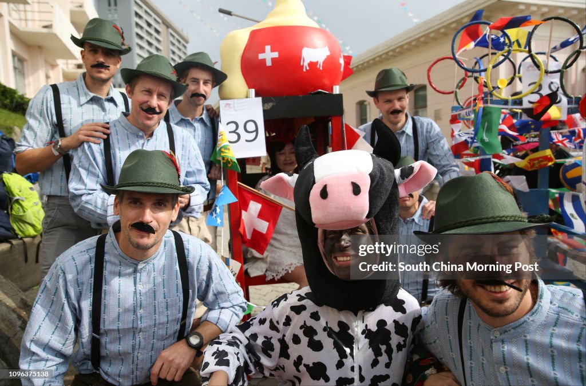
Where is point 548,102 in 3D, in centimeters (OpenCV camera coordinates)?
(255, -91, 393)

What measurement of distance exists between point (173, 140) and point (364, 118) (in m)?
15.3

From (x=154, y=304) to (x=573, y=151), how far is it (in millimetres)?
6014

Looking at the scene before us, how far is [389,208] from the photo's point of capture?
1390 mm

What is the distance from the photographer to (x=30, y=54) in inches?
658

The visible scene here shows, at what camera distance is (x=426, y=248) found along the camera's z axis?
4.61 feet

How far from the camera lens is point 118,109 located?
2826mm

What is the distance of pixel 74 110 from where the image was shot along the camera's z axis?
2621 mm

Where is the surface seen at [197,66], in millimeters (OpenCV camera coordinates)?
(-715, -941, 2938)

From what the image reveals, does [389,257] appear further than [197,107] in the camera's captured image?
No

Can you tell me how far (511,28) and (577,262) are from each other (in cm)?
293

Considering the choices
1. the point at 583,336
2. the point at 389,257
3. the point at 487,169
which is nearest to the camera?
the point at 583,336

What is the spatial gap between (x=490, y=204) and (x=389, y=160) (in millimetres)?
412

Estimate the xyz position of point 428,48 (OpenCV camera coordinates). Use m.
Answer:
(4.43, -4.71, 12.84)

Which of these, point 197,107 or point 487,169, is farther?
point 487,169

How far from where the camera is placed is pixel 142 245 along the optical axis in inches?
70.7

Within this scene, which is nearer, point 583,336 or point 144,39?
point 583,336

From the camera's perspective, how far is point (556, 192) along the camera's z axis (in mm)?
4070

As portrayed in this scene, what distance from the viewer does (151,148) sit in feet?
8.23

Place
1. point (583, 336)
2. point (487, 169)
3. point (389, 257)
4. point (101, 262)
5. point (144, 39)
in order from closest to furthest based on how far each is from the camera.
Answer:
point (583, 336), point (389, 257), point (101, 262), point (487, 169), point (144, 39)

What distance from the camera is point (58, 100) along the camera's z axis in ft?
8.50

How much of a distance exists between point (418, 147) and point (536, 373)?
2.28 m

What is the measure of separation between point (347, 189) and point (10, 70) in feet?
52.4
